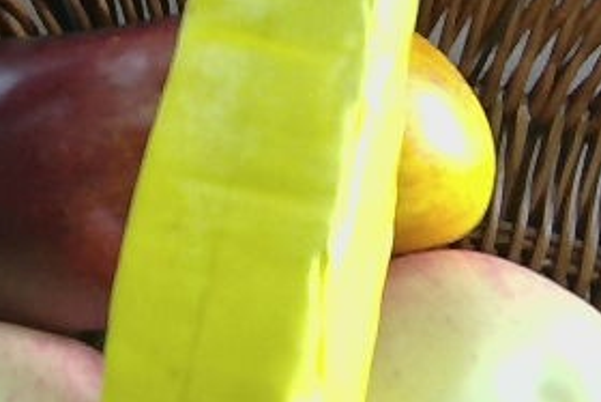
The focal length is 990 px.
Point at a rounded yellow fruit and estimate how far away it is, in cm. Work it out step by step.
Position in the image: (445, 181)
Edges: (442, 244), (453, 64)
Size in pixels = √((453 - 442)² + (244 - 64)²) = 180 px
True size ≈ 3.5 cm
Depth = focal length · true size / size in pixels = 990 · 3.5 / 180 = 19.2 cm
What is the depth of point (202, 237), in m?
0.140
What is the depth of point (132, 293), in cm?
14.3
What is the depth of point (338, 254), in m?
0.137
